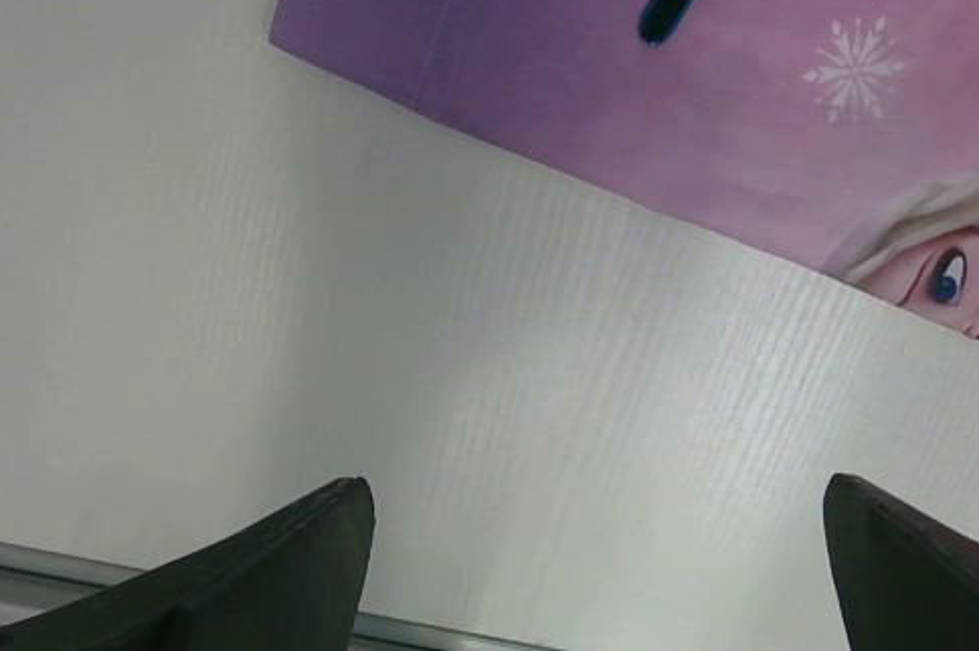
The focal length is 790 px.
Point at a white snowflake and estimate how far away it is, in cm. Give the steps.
Pixel: (860, 65)
Edges: (803, 76), (902, 64)
Size in the image = √((902 − 803)² + (76 − 64)²) = 100 px
Physical size ≈ 3.5 cm
Depth = focal length × physical size / size in the image = 790 × 3.5 / 100 = 27.6 cm
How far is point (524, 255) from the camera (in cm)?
28.0
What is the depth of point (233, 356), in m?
0.28
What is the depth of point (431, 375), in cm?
29.2
